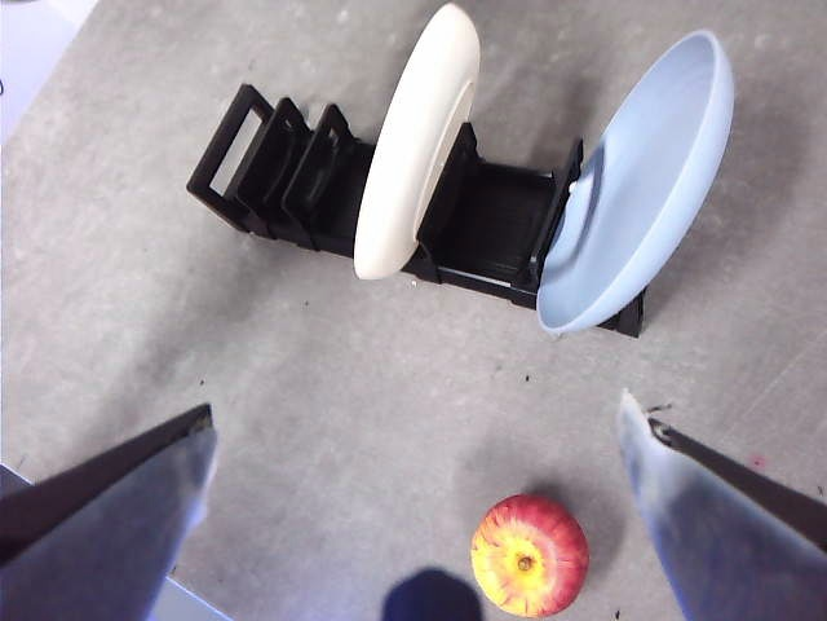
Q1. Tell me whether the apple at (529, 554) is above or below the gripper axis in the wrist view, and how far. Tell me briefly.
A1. 7.5 inches down.

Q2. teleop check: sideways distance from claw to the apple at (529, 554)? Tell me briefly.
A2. That's 2.5 inches to the right.

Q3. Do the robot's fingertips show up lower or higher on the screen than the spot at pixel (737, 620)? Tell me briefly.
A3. The robot's fingertips are higher in the frame.

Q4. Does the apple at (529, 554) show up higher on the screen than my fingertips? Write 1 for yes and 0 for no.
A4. 0.

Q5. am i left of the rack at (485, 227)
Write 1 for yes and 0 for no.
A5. 1

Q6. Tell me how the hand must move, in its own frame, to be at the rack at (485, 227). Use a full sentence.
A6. You'd move 2.1 inches to the right, 1.7 inches down and 14.6 inches forward.

